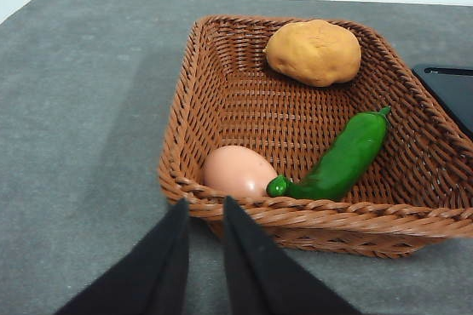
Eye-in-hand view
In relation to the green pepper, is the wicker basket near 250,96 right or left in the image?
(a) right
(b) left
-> b
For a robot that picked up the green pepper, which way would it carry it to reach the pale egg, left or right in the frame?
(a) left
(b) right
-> a
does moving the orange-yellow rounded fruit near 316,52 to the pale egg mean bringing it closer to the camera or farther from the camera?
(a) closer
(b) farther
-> a
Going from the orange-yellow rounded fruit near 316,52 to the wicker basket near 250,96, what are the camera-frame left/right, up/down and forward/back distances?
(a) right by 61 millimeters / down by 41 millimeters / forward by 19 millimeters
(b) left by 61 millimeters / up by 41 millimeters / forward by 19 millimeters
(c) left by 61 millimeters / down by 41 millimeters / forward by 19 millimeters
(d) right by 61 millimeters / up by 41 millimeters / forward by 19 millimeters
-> c
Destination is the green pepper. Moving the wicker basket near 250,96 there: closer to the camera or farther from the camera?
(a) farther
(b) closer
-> b
